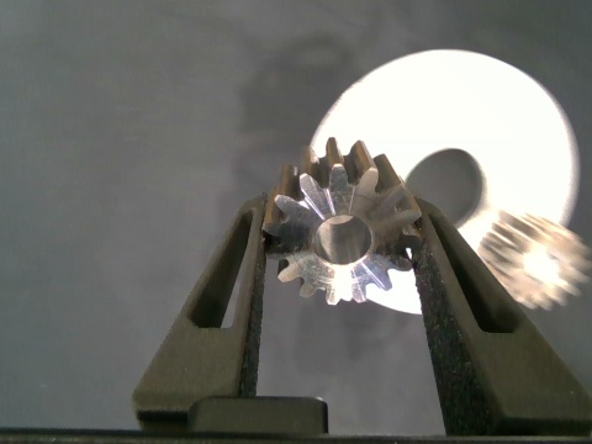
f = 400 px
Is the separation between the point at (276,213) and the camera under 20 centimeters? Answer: yes
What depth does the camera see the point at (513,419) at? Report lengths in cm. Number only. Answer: 6.2
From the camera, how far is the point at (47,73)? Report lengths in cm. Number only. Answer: 19.4
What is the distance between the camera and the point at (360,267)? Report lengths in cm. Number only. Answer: 11.1
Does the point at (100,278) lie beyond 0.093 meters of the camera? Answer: yes
